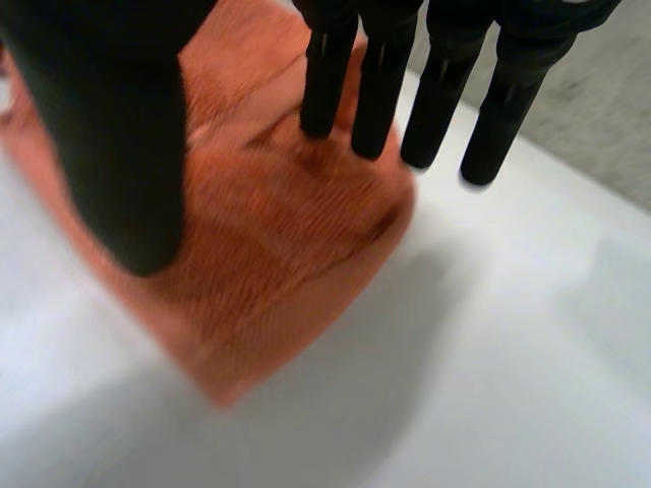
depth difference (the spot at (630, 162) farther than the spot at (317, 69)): 31.0 centimetres
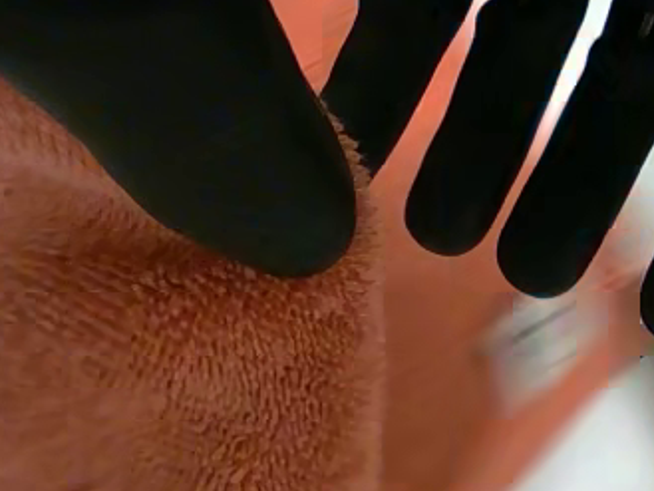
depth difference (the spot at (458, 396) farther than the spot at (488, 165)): 12.9 centimetres
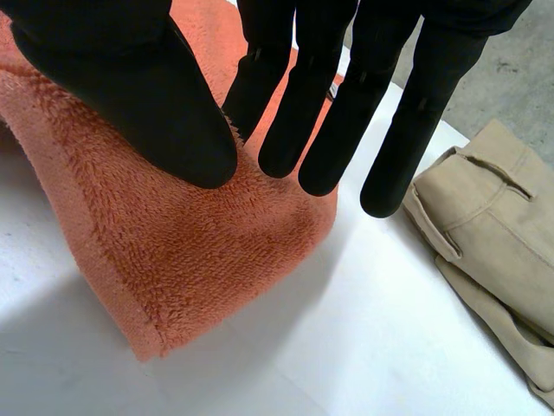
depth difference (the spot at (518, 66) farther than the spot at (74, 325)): 37.3 centimetres
